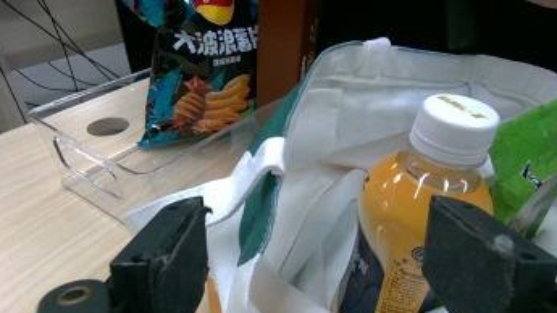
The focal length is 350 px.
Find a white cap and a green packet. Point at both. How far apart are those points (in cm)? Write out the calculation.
White cap: at (456, 123), depth ≈ 12.8 cm
Green packet: at (541, 139), depth ≈ 17.3 cm
Offset in the image plane ≈ 6.5 cm
Depth offset = 17.3 - 12.8 = 4.5 cm
Straight-line distance = √(offset in the image plane² + depth offset²) = √(6.5² + 4.5²) = 7.9 cm
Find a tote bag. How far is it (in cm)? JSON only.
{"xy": [273, 192], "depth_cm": 16.1}
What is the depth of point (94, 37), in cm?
149.8
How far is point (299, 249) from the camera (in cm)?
28.5
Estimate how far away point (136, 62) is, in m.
1.37
